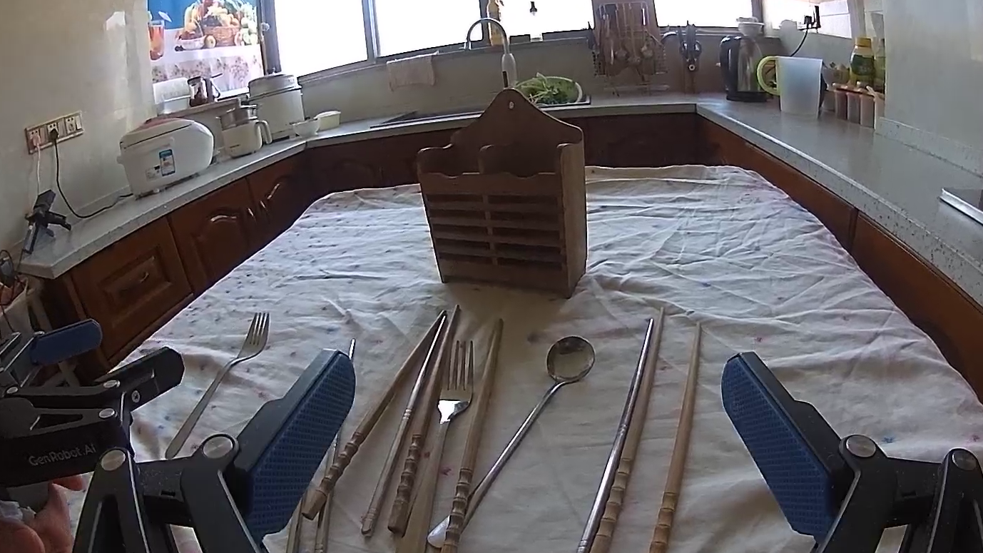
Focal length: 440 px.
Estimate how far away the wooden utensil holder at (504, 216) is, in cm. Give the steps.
Physical size ≈ 19.4 cm
Edges: (499, 91), (504, 286)
Size in pixels = √((504 - 499)² + (286 - 91)²) = 195 px
Distance = focal length × physical size / size in pixels = 440 × 19.4 / 195 = 43.8 cm
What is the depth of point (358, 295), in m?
0.436
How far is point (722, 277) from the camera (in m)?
0.397
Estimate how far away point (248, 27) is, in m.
1.890
